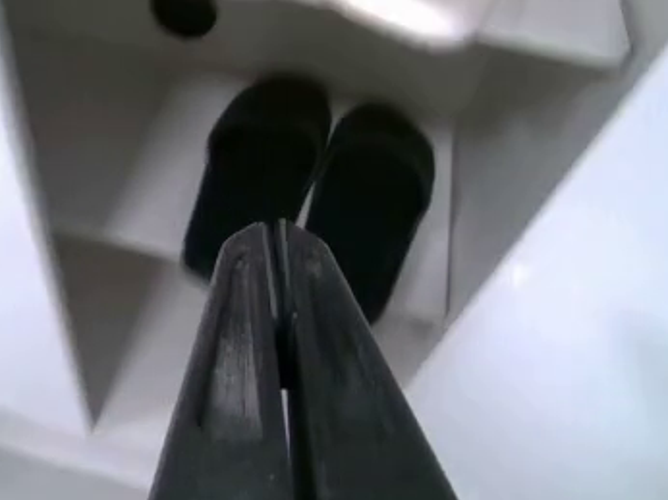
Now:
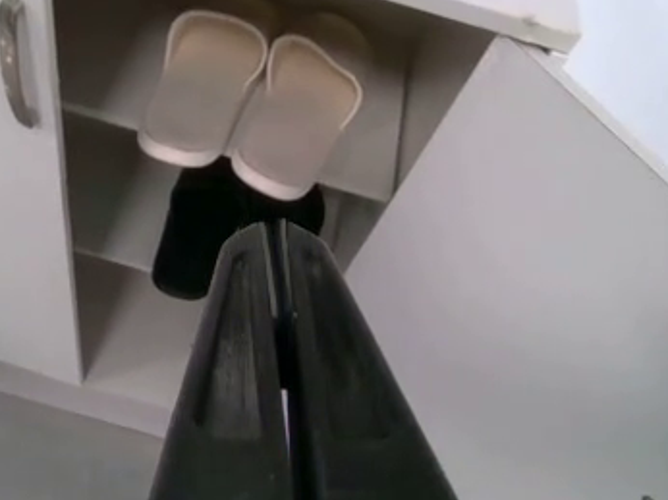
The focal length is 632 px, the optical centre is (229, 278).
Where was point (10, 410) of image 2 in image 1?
out of view
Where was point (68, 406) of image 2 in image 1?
[73, 461]
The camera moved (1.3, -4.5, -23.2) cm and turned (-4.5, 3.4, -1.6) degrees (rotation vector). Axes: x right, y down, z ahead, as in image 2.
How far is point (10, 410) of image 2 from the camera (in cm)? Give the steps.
In image 1: out of view, so can't triangulate
Estimated depth ~ 102.7 cm
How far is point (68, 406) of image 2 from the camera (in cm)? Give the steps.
In image 1: (73, 461)
Lens distortion: small
Without the rotation = (73, 461) rotated by (4.5, -3.4, 1.6) degrees = (32, 406)
Disparity in x = 32 - 68 = -36 px
Pixels from centre = 32 - 229 = -197 px
Depth = (focal length * move right - pixels from centre * move ahead) / disparity = (632 * 1.3 - (-197) * (-23.2)) / (-36) = (821.6 - 4570.4) / (-36) = -3748.8 / (-36) = 104.1 cm
